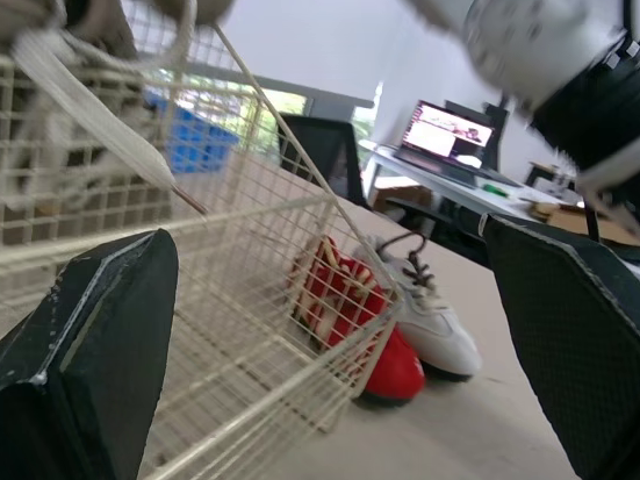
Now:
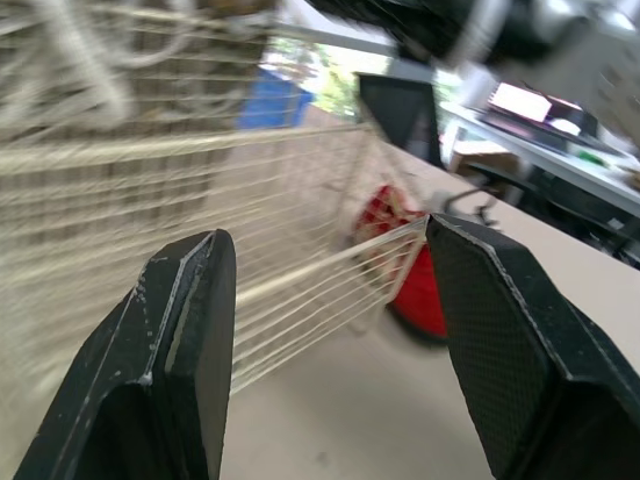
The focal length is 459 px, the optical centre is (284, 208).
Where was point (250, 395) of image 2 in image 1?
out of view
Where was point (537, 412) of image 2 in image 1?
on the gripper
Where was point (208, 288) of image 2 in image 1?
on the gripper
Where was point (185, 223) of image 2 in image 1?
hidden
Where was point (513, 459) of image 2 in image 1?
on the gripper
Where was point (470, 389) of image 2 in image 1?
on the gripper
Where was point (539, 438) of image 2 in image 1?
on the gripper
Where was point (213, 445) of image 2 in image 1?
on the gripper
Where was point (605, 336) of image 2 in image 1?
on the gripper
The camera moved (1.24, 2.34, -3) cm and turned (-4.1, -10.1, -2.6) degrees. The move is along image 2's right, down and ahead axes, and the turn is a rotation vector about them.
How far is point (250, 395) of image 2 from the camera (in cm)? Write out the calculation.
In image 1: out of view, so can't triangulate
Depth ≈ 26.1 cm
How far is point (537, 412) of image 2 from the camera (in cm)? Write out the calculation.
In image 1: it moves with the camera, so can't triangulate
Depth ≈ 6.0 cm
